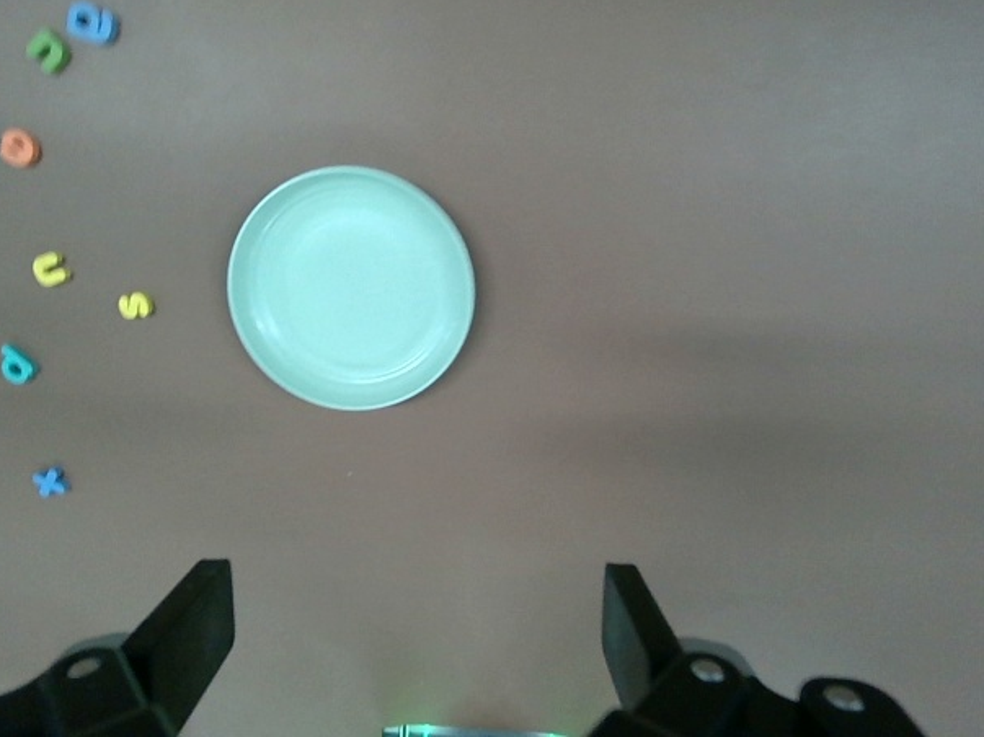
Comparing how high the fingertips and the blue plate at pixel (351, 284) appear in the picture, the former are lower.
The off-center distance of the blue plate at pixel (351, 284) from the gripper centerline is 8.1 cm left.
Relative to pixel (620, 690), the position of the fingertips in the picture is higher.
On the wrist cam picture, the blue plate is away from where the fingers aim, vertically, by 7.0 cm up.
